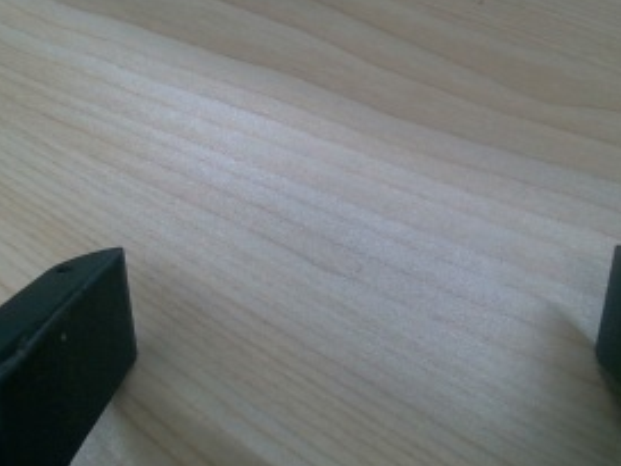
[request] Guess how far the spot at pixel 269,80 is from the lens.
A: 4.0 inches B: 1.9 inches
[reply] A
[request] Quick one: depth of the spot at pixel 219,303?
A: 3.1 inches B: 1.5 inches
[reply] A
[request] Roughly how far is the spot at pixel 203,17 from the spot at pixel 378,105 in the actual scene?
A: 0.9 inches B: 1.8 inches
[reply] B
